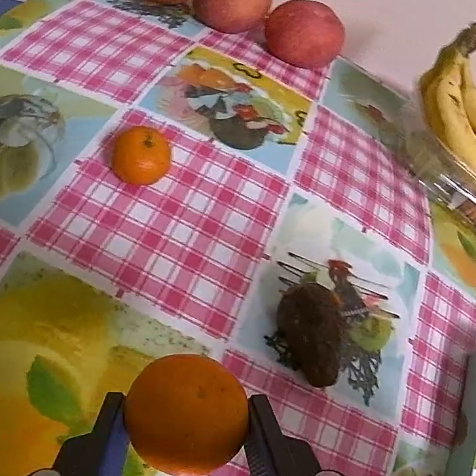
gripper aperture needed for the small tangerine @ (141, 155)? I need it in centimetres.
Something like 3.2 centimetres.
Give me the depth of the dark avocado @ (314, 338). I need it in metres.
The camera is 0.195 metres from the dark avocado @ (314, 338).
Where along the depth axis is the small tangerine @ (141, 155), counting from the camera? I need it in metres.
The depth is 0.211 metres.
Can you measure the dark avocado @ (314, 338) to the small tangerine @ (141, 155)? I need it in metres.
About 0.134 metres apart.
